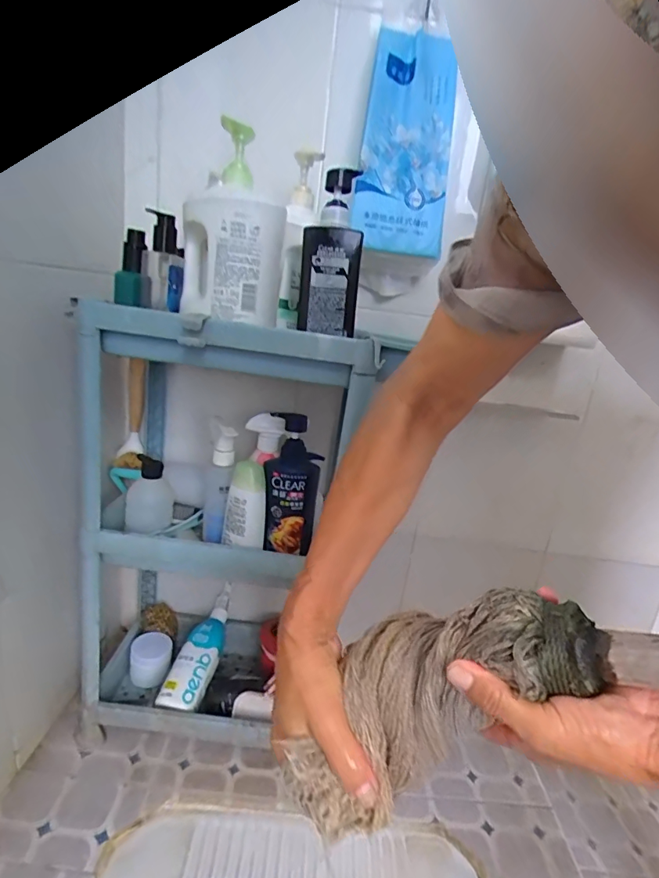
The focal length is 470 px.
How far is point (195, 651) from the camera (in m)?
0.783
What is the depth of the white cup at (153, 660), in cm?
84.0
